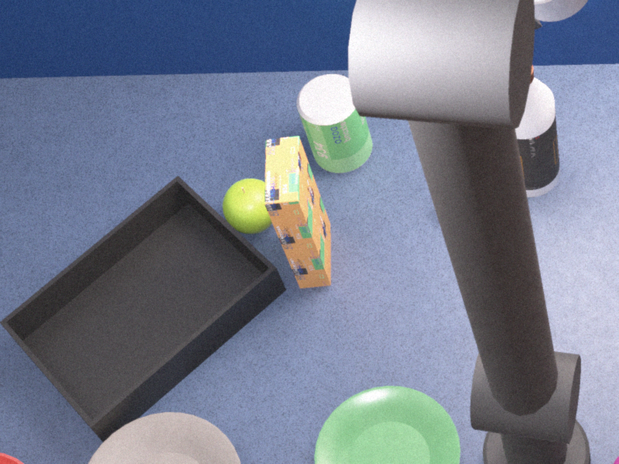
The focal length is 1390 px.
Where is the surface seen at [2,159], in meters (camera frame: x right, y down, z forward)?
(-0.402, -0.095, 1.813)

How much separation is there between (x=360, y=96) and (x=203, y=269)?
89.7cm

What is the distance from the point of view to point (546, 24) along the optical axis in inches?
64.93

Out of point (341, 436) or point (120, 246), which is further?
point (120, 246)

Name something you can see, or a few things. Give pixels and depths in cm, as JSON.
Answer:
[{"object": "box", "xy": [297, 212], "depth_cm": 147.9}]

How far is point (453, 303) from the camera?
5.156 ft

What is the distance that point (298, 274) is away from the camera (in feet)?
5.229

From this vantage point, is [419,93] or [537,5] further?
[537,5]

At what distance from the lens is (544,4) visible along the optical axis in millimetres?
1206

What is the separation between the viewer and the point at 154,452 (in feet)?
5.064

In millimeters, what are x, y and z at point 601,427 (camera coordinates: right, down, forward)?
(308, 206, 1461)

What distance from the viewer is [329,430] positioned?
1.500 metres

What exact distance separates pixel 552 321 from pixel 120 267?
1.720 feet

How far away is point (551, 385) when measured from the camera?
1238 mm

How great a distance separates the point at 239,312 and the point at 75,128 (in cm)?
39.6

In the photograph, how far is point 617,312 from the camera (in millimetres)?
1525

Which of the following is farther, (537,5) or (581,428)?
(581,428)

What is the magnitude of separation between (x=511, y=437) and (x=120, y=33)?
764 millimetres
